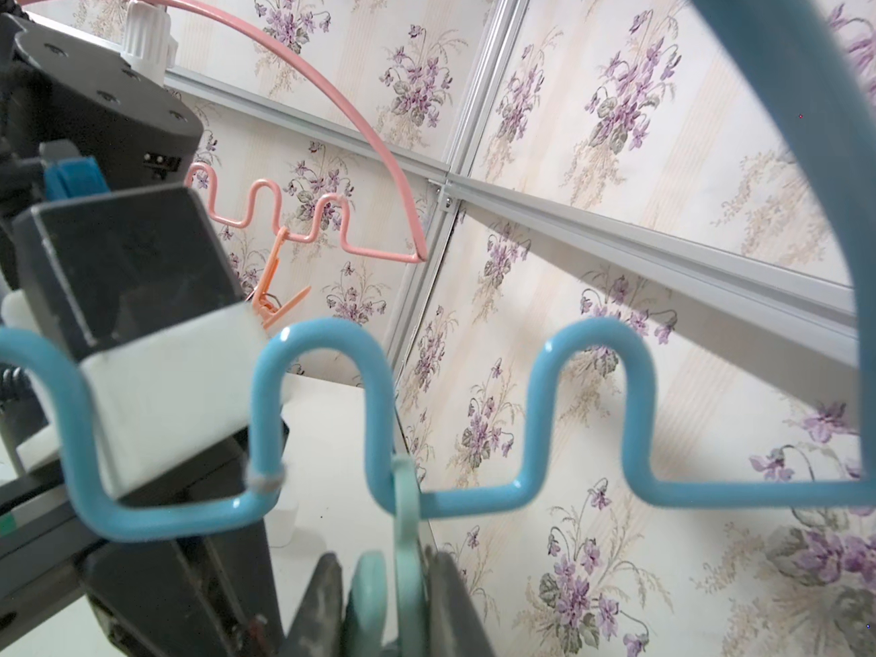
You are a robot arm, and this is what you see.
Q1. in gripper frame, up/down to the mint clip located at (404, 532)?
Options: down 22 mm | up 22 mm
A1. up 22 mm

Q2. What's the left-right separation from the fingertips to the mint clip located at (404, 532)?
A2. Right 4 mm

